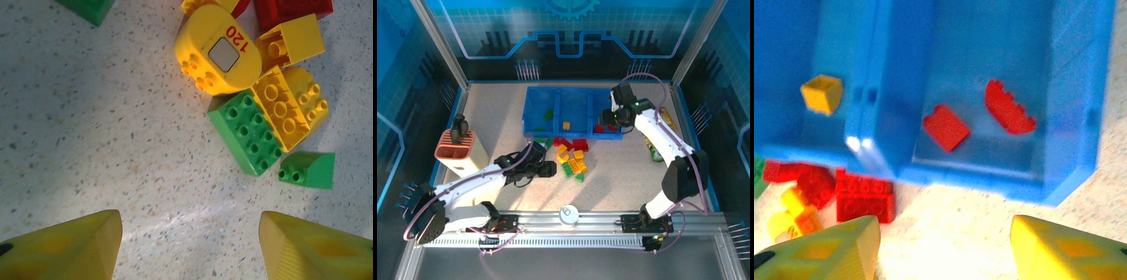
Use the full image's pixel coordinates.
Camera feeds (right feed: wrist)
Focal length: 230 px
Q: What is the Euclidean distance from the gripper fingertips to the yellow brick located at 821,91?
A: about 9.0 inches
